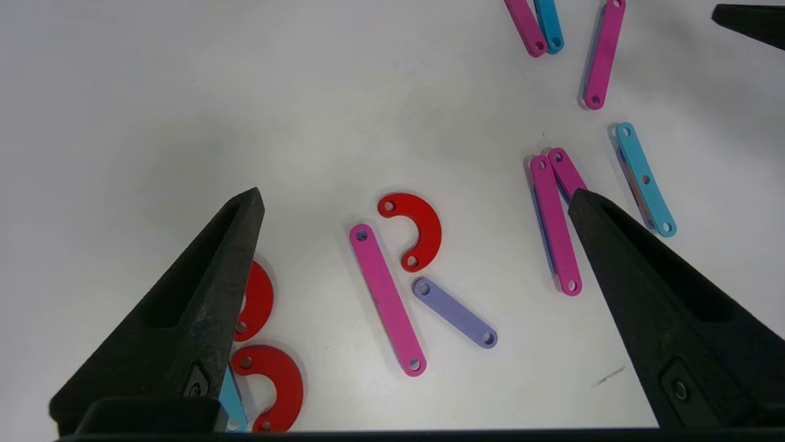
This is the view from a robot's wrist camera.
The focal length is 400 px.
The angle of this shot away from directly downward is 13°.
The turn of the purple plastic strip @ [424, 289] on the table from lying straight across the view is 37°.
